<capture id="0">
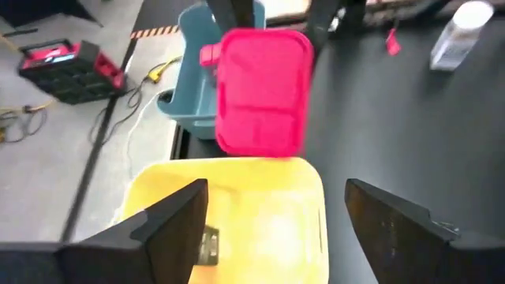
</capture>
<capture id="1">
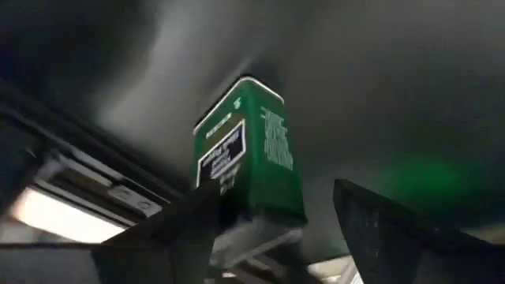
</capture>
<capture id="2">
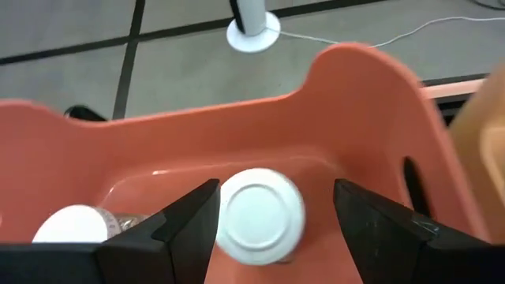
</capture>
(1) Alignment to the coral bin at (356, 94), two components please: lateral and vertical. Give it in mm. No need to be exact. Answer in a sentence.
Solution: Move 50 millimetres right and 32 millimetres up.
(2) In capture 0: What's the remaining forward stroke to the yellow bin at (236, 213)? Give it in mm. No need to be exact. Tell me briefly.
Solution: Around 276 millimetres to go.
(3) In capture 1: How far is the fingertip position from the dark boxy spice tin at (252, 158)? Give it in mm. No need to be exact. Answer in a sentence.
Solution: That's about 19 millimetres.
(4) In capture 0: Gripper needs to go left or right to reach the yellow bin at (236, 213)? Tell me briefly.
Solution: Left, that's it.
